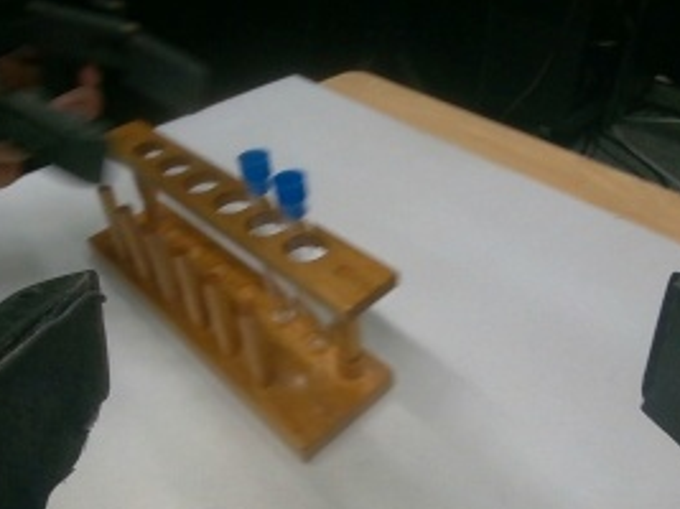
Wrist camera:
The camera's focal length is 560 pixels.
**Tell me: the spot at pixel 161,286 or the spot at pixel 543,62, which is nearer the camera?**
The spot at pixel 161,286 sits closer.

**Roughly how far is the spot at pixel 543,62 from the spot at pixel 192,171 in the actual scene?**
Approximately 138 centimeters.

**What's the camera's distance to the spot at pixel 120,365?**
About 33 centimeters from the camera.

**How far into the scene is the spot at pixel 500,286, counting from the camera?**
It's roughly 37 centimeters from the lens.

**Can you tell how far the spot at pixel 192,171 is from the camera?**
Around 33 centimeters.

